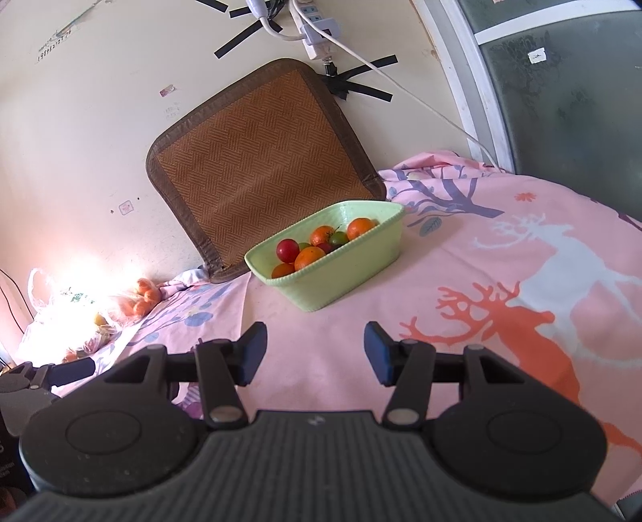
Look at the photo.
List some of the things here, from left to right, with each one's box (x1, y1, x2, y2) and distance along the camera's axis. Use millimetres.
- clear plastic bag: [101, 278, 161, 329]; 505 mm
- orange fruit: [117, 296, 136, 317]; 522 mm
- orange fruit: [133, 300, 155, 317]; 538 mm
- brown woven seat cushion: [146, 59, 385, 282]; 529 mm
- light green plastic basket: [245, 200, 404, 311]; 283 mm
- orange fruit: [271, 263, 295, 278]; 355 mm
- red fruit: [276, 239, 300, 263]; 354 mm
- white power strip: [288, 0, 338, 60]; 446 mm
- orange fruit: [295, 246, 325, 271]; 339 mm
- orange fruit: [309, 226, 335, 246]; 398 mm
- green fruit: [329, 232, 349, 247]; 380 mm
- orange fruit: [346, 218, 376, 241]; 363 mm

